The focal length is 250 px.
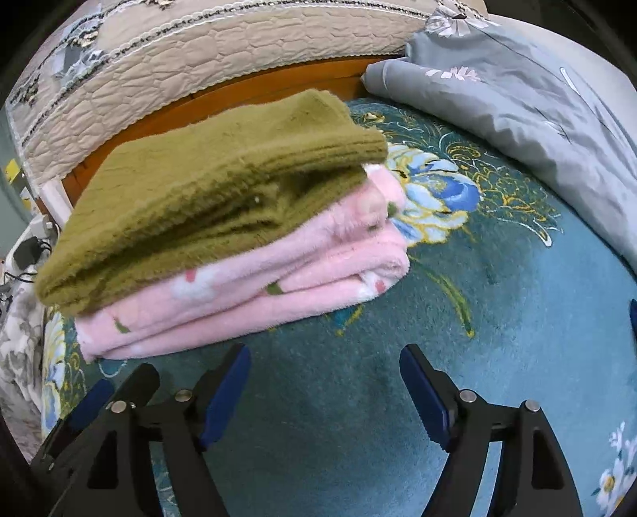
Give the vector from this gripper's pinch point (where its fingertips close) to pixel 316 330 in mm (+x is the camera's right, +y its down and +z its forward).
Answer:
(-5, -2, 31)

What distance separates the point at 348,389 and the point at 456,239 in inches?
6.12

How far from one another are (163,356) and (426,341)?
0.635 feet

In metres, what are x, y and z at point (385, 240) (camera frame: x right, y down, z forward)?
(0.043, -0.025, 0.161)

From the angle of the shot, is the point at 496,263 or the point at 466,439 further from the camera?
the point at 496,263

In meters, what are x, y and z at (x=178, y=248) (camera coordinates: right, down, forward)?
(-0.084, -0.018, 0.126)

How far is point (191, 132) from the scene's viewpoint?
0.624 ft

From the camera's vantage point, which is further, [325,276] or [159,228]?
[325,276]

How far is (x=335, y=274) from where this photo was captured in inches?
6.25

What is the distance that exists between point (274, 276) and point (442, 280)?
0.400 ft

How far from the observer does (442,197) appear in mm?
232

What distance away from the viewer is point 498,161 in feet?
0.91

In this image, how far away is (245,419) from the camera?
12.7 cm

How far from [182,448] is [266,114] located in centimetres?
22.7

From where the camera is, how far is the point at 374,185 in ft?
0.46

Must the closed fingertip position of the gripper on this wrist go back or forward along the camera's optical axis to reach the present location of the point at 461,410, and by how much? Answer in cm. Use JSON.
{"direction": "back", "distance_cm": 6.6}

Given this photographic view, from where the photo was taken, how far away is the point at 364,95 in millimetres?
516

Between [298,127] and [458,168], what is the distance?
234 millimetres

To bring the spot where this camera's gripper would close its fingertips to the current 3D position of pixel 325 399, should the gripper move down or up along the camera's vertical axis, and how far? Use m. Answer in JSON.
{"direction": "down", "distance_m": 0.034}

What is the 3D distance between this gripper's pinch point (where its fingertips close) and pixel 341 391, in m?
0.03

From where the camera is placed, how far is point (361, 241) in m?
0.16

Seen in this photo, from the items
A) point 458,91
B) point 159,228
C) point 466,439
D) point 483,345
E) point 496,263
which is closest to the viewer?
point 466,439

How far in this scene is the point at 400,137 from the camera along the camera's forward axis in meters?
0.33

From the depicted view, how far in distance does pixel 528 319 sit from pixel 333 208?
0.17 metres

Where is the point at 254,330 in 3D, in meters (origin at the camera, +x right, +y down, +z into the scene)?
(-0.046, 0.035, 0.159)

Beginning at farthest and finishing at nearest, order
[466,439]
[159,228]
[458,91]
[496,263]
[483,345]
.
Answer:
[458,91]
[496,263]
[483,345]
[159,228]
[466,439]
